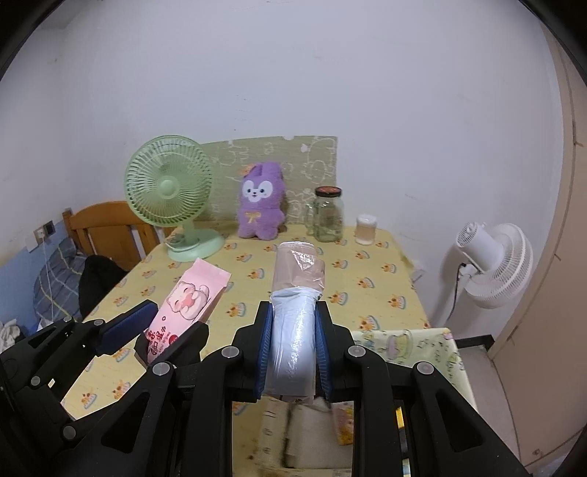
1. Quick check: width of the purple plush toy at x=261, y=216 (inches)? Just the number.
4.5
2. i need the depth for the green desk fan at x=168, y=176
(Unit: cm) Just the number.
40.2
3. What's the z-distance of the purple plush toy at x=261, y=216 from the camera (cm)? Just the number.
60.1
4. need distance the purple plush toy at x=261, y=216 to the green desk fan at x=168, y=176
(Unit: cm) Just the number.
27.3
